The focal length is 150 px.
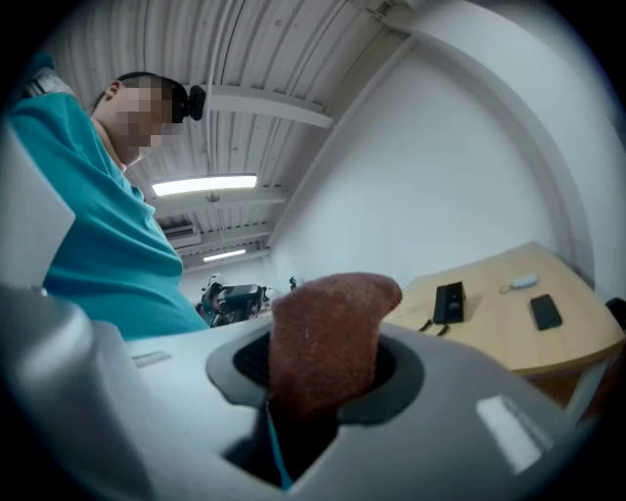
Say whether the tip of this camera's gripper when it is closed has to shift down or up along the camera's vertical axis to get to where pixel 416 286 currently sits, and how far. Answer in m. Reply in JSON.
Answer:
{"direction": "down", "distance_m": 0.248}

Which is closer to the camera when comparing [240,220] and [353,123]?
[353,123]

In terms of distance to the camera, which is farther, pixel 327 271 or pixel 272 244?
pixel 272 244

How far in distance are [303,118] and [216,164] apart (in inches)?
52.66

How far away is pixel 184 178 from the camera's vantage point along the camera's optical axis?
1.163 meters

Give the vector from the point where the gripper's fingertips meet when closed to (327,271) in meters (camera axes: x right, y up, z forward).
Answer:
(0.199, -0.365, 2.243)

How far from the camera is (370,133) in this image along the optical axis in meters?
1.212

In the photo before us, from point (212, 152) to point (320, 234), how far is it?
6.242 ft

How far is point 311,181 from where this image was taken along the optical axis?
217.8 cm

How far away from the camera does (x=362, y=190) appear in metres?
1.487

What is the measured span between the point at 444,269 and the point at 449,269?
0.049 meters

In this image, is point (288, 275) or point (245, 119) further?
point (288, 275)

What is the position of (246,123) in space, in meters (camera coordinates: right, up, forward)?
(-0.789, 1.409, 1.336)

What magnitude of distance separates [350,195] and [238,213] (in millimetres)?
2638

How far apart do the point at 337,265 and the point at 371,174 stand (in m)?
1.275

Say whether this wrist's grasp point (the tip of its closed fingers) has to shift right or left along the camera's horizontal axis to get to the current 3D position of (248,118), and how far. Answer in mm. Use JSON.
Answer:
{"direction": "left", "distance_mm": 742}

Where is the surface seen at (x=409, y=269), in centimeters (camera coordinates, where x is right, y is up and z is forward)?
(87.8, -22.4, 123.8)

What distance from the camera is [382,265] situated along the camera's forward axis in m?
1.483

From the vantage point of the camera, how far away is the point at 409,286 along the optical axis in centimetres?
102.5

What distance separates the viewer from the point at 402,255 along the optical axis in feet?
4.181

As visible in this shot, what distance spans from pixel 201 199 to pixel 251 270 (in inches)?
117.86

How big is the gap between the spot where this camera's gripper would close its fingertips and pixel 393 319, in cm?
72.9

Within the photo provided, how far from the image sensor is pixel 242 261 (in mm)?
4490

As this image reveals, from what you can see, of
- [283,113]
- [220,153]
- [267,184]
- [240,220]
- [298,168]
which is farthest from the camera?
[240,220]

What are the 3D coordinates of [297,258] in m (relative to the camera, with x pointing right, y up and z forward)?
(-0.374, -0.285, 3.152)

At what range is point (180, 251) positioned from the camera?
323.1cm

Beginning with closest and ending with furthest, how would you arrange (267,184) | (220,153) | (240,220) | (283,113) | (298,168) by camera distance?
1. (283,113)
2. (220,153)
3. (298,168)
4. (267,184)
5. (240,220)
